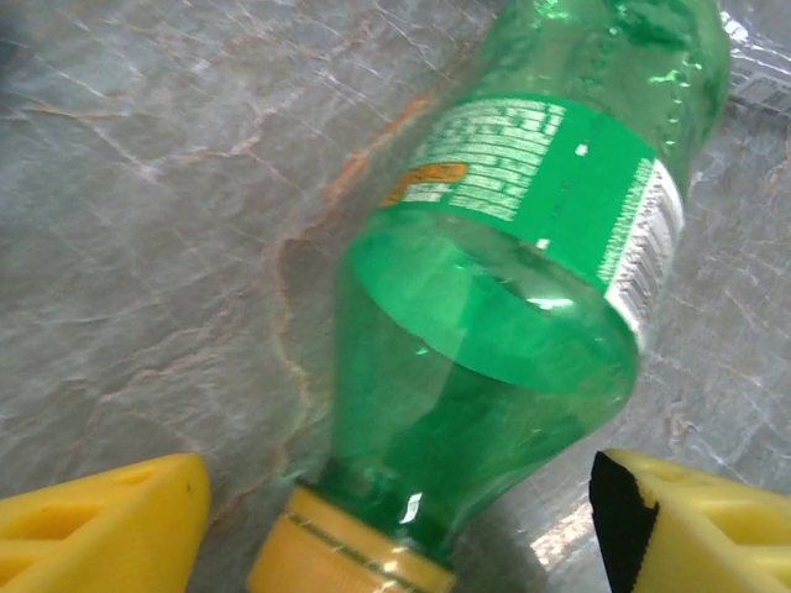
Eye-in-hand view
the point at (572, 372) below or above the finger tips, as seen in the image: above
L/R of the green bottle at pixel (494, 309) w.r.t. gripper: right
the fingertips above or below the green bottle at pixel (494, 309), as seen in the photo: below
